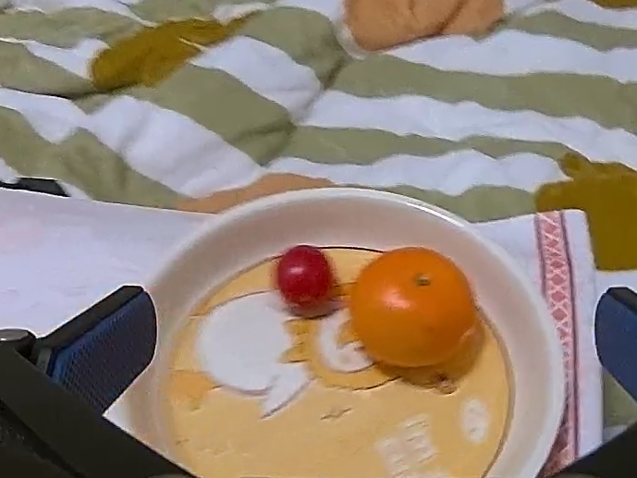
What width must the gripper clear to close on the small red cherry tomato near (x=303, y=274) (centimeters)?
approx. 2.9 cm
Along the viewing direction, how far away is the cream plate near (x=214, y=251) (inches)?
approx. 13.5 in
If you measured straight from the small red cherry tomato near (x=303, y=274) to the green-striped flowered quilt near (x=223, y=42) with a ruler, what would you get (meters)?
approx. 0.491 m
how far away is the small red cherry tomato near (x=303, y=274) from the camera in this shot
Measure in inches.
approx. 13.0 in
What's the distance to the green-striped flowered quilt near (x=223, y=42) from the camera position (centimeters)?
approx. 76.9 cm
